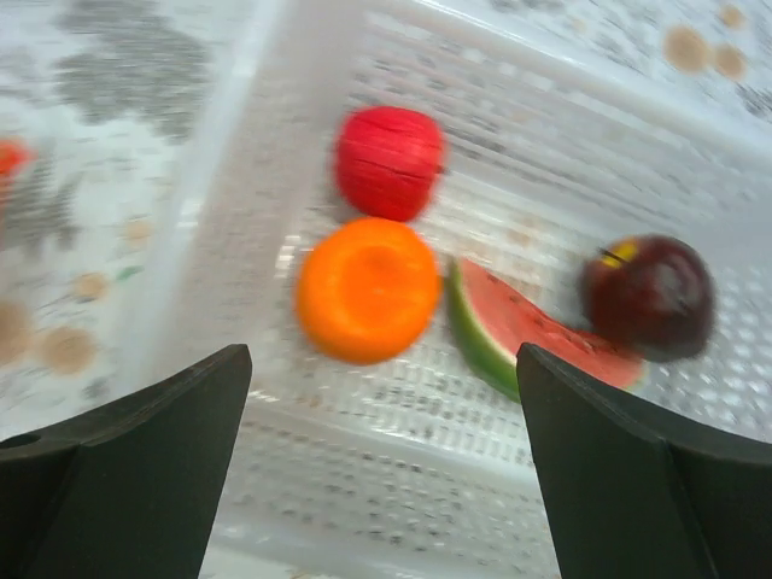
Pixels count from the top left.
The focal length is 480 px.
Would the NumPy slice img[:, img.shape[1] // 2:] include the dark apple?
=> yes
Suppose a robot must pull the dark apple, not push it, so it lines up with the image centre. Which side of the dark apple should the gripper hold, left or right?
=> left
